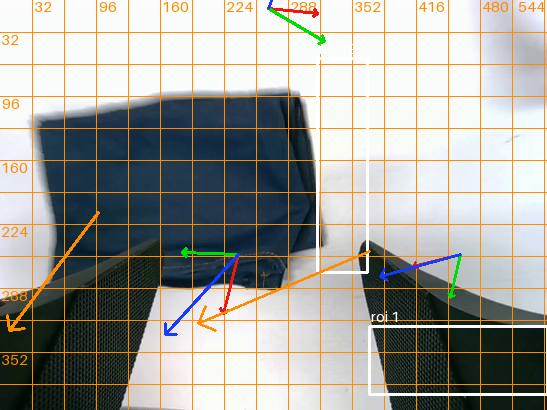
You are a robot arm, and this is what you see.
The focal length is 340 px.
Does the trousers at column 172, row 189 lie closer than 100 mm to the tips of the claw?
no
